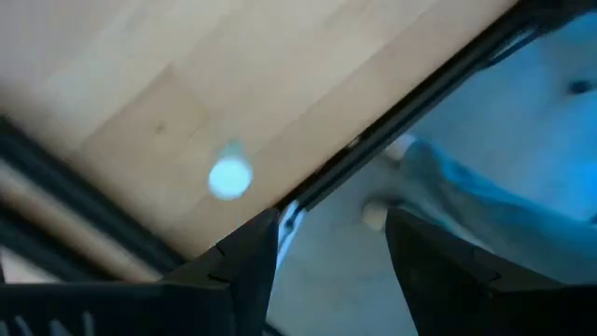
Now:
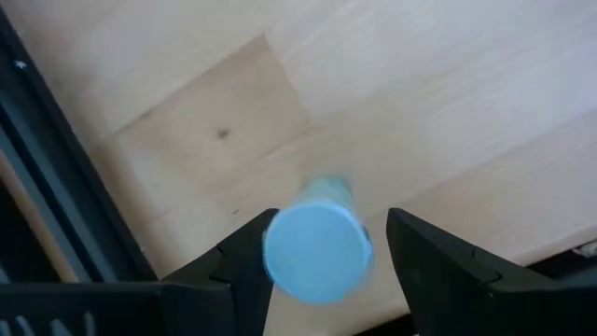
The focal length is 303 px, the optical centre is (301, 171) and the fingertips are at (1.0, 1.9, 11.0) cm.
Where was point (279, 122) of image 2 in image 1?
[192, 115]
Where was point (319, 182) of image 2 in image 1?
[225, 147]
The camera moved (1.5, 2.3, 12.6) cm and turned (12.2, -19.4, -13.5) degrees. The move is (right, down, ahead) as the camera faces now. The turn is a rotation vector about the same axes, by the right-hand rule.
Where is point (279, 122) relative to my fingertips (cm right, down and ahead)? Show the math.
Same point in image 1: (192, 115)
Lens distortion: small
Without the rotation = (192, 115) rotated by (-12.2, 19.4, 13.5) degrees = (307, 171)
Parallax in y = 171 - 122 = 49 px
Pixels from centre = 171 - 171 = 0 px
Depth = (focal length * move down - pixels from centre * move ahead) / parallax = (303 * 2.3 - 0 * 12.6) / 49 = (696.9 - 0) / 49 = 696.9 / 49 = 14.2 cm
Right of the camera = (x - centre x) * depth / focal length = (279 - 301) * 14.2 / 303 = -1.0 cm
Down from the camera = (y - centre y) * depth / focal length = (122 - 171) * 14.2 / 303 = -2.3 cm
Offset = (right, down, depth) - fingertips = (-1.0, -2.3, 14.2) - (1.0, 1.9, 11.0) = (-2.0, -4.2, 3.2) cm
Between the fingers? no
